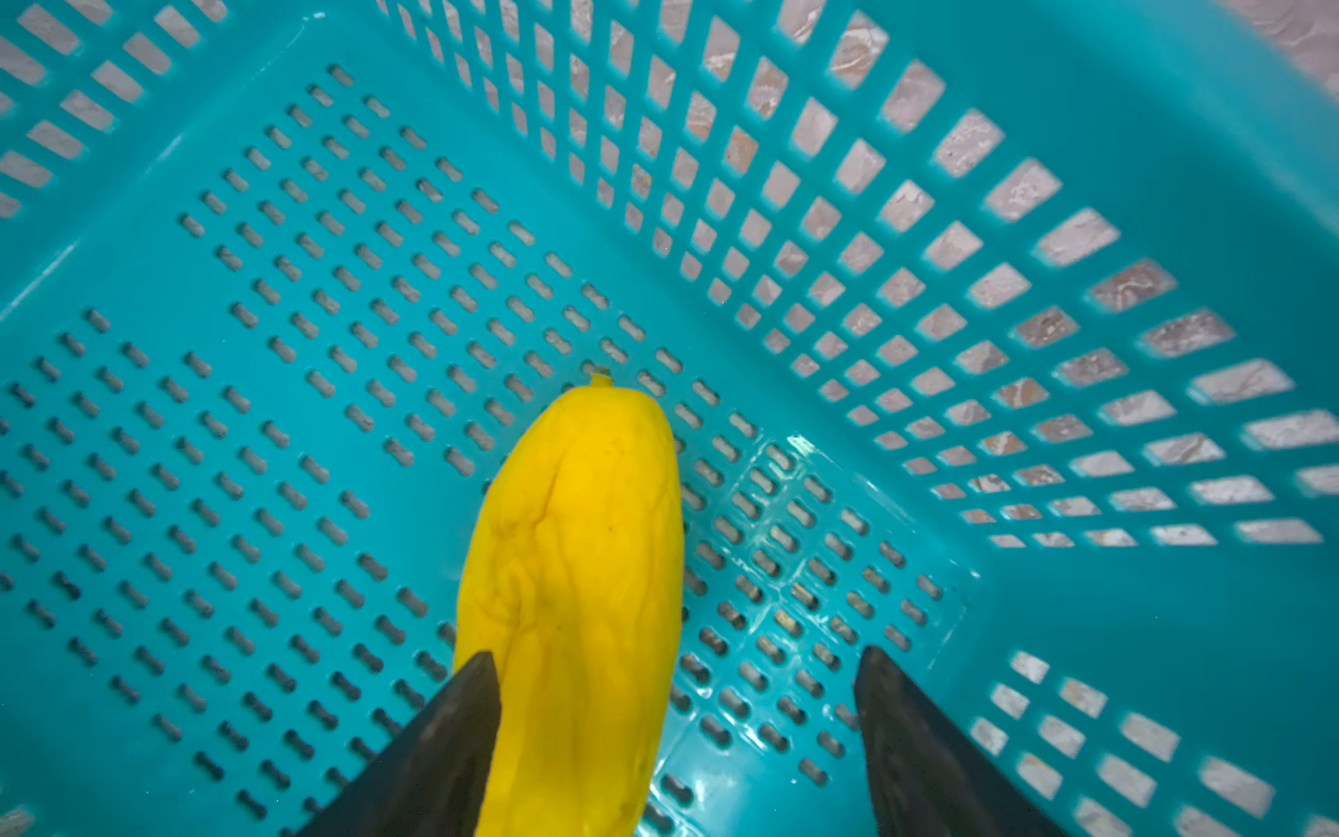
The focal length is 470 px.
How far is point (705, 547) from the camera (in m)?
0.143
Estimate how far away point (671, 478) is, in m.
0.118
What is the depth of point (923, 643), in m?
0.144
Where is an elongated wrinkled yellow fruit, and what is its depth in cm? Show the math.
Pixel: (574, 568)
Edges: (459, 603), (680, 611)
Size in the image = √((680 - 459)² + (611 - 603)²) = 221 px
Real size ≈ 5.4 cm
Distance = focal length × real size / size in the image = 470 × 5.4 / 221 = 11.5 cm
